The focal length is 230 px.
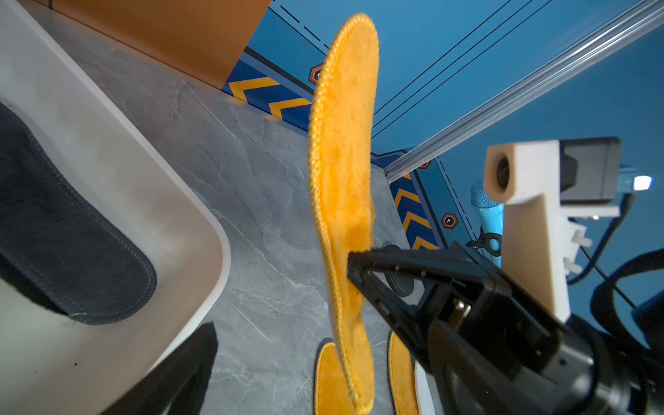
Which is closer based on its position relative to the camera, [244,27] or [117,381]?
[117,381]

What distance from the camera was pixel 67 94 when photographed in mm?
196

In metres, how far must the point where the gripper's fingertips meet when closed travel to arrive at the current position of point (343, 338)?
0.047

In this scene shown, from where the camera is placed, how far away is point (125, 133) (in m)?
0.198

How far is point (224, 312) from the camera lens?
0.841ft

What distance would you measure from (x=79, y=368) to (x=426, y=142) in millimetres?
796

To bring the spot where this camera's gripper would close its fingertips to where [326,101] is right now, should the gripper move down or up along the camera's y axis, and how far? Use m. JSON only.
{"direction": "up", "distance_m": 0.100}

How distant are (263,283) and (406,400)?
319 millimetres

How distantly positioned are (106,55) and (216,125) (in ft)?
0.446

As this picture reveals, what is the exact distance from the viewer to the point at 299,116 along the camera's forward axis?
1.696ft

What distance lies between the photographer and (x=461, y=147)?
0.686 m

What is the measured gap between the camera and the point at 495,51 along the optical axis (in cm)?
48.4

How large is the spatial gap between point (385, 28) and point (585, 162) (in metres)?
0.380

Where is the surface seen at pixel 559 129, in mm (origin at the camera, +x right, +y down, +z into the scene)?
(550, -165, 544)

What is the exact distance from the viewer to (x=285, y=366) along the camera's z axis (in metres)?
0.279

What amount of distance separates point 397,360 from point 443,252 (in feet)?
1.163

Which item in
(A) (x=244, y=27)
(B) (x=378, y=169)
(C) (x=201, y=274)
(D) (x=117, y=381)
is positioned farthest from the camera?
(B) (x=378, y=169)

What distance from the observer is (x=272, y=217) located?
1.182 feet

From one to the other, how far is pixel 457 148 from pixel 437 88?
0.734 ft

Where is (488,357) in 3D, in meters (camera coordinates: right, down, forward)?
(0.090, 0.079, 0.127)

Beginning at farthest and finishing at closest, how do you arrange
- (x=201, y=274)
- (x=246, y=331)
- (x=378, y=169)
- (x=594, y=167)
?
(x=378, y=169)
(x=246, y=331)
(x=201, y=274)
(x=594, y=167)

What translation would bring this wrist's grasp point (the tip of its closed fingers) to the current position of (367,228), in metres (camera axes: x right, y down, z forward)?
(0.029, -0.035, 0.066)

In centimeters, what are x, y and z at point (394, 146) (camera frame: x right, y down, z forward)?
(21.0, -16.6, 70.7)

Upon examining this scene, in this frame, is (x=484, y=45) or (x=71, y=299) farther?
(x=484, y=45)

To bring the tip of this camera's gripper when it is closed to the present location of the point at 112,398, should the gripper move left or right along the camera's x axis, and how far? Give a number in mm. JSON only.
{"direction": "left", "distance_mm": 140}

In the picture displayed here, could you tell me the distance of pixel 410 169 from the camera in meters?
0.770

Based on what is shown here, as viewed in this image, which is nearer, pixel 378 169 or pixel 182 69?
pixel 182 69
